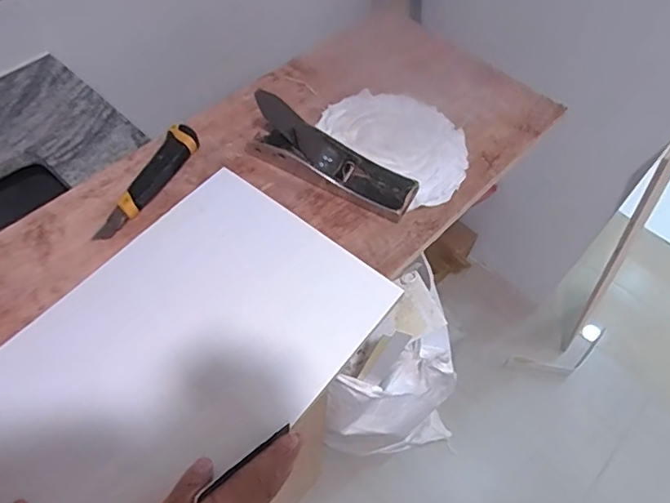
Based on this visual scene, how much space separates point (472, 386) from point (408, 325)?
69.3cm

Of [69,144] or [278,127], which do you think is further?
[69,144]

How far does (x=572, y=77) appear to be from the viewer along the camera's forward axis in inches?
54.42

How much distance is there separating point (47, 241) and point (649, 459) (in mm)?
1419

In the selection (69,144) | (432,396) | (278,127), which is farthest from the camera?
(432,396)

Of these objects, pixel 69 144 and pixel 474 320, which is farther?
pixel 474 320

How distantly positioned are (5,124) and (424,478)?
111.6 cm

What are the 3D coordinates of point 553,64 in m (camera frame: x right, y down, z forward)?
(0.573, -0.491, 1.378)

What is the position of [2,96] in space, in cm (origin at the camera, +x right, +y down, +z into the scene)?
(-42.3, -19.7, 68.2)

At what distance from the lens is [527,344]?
146.6cm

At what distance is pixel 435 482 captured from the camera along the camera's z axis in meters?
1.267

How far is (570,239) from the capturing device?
148.4 cm

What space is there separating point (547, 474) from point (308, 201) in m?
1.066

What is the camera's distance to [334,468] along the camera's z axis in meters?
1.212

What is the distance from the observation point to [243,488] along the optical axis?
15.66 inches

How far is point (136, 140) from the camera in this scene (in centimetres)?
65.8

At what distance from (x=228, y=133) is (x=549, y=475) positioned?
114.2 centimetres

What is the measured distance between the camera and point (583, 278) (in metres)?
1.454

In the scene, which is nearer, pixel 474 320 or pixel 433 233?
pixel 433 233

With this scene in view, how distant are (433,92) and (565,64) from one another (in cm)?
87.0

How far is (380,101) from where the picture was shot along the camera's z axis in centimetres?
68.4

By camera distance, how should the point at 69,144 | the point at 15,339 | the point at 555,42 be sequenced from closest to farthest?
the point at 15,339 → the point at 69,144 → the point at 555,42

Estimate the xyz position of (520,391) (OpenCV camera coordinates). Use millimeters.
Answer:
(488, 368, 1387)
